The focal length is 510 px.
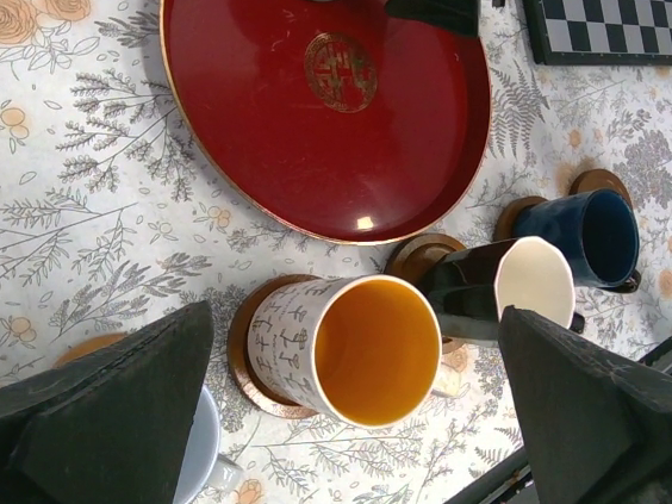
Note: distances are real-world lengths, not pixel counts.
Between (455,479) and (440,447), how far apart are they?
3.6cm

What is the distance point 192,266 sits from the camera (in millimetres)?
374

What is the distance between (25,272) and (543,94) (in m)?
0.522

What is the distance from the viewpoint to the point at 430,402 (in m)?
0.457

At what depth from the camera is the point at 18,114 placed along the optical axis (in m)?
0.334

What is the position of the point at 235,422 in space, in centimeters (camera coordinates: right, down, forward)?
(-7.3, 12.5, 37.8)

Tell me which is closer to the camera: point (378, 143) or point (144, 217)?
point (144, 217)

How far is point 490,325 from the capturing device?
35.5 centimetres

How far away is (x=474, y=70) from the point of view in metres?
0.494

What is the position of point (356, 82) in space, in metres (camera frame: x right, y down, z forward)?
(0.019, -0.147, 0.446)

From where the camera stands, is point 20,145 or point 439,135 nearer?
point 20,145

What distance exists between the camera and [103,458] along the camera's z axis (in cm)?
9.0

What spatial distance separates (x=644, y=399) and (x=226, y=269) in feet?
1.094

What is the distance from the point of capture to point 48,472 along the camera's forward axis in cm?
7.5

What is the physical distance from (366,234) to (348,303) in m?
0.092

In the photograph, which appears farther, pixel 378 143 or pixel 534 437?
pixel 378 143

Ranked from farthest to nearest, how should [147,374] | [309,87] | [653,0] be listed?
[653,0], [309,87], [147,374]

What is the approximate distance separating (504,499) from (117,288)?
40.4cm

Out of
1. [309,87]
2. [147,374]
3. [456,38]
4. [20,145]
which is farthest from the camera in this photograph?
[456,38]

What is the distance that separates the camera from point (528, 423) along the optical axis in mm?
125

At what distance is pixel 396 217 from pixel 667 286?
17.07 inches

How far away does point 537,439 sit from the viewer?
0.117m

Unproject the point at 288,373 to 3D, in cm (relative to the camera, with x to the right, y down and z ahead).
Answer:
(-2.7, 7.2, 30.3)
